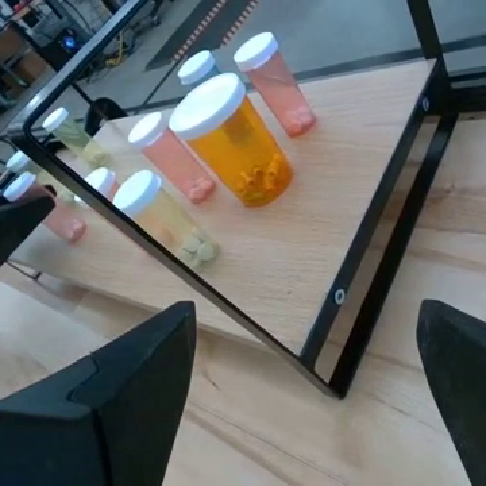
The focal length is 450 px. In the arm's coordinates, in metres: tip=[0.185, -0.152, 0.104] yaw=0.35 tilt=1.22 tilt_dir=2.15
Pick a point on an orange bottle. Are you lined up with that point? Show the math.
Orange bottle: at (232, 139)
Spot straight below the gripper: (440, 464)
Error right in the picture ≈ -0.033 m
Error up in the picture ≈ 0.121 m
Picture right, in the arm's axes = (cos(yaw), sin(yaw)) = (cos(0.35), sin(0.35)) = (0.939, 0.343)
Picture up, in the arm's axes = (-sin(yaw), cos(yaw)) = (-0.343, 0.939)
Move = error right × picture right + error up × picture up = -0.033 × (0.939, 0.343) + 0.121 × (-0.343, 0.939) = (-0.072, 0.102) m
New position = tip + move = (0.185, -0.152) + (-0.072, 0.102) = (0.113, -0.050) m
Length of the move = √((-0.072)² + 0.102²) = 0.125 m
Lined up (within 0.02 m)? 0.125 ≥ 0.02, so no
